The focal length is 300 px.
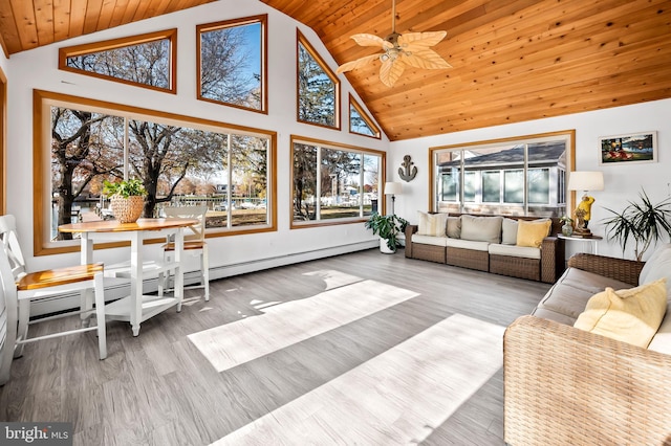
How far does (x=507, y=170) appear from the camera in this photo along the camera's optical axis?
7.16 m

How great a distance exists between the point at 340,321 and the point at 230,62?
426cm

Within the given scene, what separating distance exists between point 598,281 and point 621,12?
326 centimetres

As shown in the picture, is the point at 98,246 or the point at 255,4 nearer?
the point at 98,246

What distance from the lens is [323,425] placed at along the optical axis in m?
1.64

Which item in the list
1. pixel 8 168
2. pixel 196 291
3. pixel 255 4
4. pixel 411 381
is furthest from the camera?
pixel 255 4

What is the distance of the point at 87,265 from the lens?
8.32 ft

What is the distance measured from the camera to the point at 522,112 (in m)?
5.28

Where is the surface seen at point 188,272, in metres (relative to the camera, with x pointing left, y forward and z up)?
(2.07, 4.25, -0.70)

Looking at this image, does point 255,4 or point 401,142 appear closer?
point 255,4

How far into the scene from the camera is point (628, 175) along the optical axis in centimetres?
450

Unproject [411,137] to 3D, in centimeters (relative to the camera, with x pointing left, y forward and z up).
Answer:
(-176, 698, 198)

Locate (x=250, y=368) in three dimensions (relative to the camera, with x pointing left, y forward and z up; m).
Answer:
(0.62, 2.19, -1.05)

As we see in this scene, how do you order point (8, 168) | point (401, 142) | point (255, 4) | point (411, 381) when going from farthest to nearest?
point (401, 142)
point (255, 4)
point (8, 168)
point (411, 381)

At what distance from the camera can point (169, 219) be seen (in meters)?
3.34

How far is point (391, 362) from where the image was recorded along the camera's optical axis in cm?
225

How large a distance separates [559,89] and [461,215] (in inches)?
98.0

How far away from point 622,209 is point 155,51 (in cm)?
700

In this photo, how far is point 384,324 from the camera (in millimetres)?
2947

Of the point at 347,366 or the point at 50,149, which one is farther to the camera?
the point at 50,149

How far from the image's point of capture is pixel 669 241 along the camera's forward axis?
13.8ft

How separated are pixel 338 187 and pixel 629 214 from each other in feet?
15.9

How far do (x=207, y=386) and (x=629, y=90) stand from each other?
6.23m
